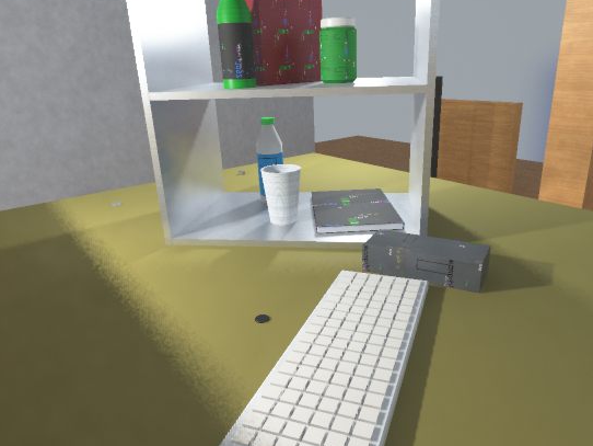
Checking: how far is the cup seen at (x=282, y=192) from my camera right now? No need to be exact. 865 mm
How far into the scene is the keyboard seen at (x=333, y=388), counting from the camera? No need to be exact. 435 mm
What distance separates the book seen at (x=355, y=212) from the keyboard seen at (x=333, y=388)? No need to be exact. 511 mm
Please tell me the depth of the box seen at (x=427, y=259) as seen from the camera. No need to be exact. 650 mm
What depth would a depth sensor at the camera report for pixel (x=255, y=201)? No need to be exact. 1060 mm
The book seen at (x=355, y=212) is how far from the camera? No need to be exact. 905 mm
